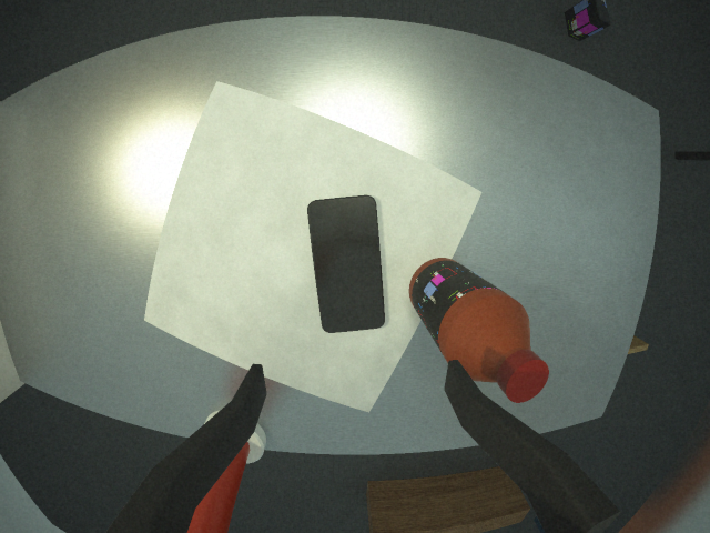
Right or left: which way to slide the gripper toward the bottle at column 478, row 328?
right
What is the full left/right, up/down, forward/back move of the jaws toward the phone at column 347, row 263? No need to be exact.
left: 0 centimeters, then up: 1 centimeter, then forward: 18 centimeters
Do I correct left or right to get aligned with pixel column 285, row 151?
left
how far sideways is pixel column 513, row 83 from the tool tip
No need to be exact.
right: 19 centimeters
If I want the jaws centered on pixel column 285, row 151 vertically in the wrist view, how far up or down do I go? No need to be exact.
up: 13 centimeters
